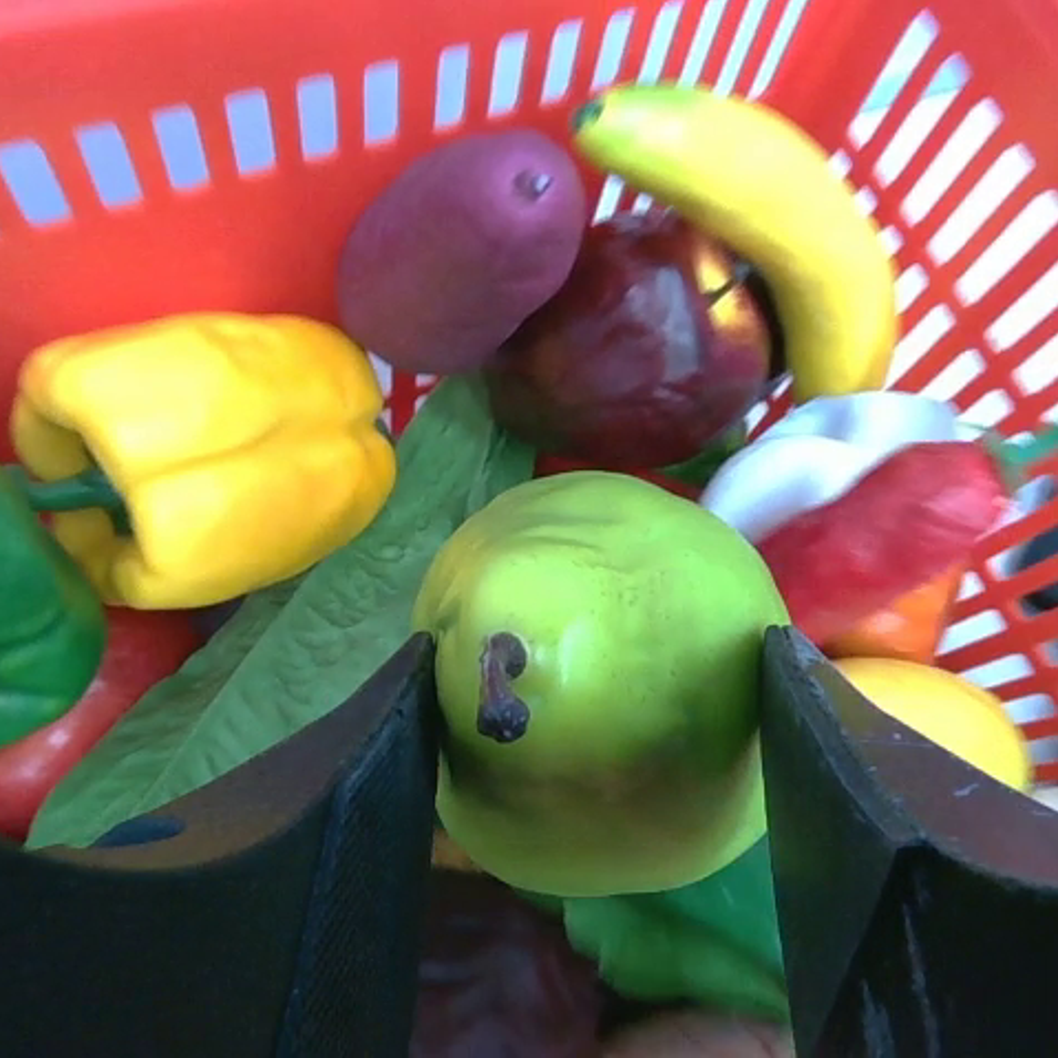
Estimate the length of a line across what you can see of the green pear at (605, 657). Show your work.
True size ≈ 6.5 cm
Opposite edges: (582, 471), (635, 892)
Size in the image = √((635 − 582)² + (892 − 471)²) = 424 px
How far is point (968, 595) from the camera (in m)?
0.32
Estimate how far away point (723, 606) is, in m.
0.14
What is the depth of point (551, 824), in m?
0.13
